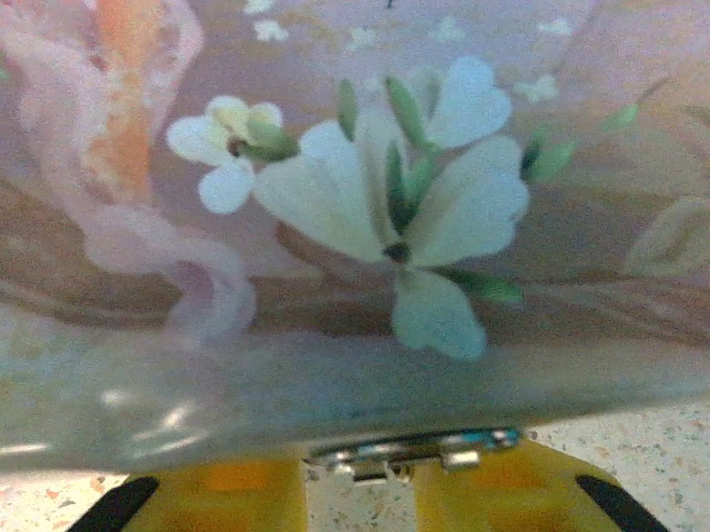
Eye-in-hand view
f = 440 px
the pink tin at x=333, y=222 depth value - 0.048 metres
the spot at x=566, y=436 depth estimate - 0.119 metres
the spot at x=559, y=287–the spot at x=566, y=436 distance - 0.089 metres
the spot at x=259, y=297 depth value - 0.047 metres
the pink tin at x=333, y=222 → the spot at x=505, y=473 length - 0.051 metres
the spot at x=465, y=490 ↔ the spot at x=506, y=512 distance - 0.006 metres
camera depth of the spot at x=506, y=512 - 0.059 metres
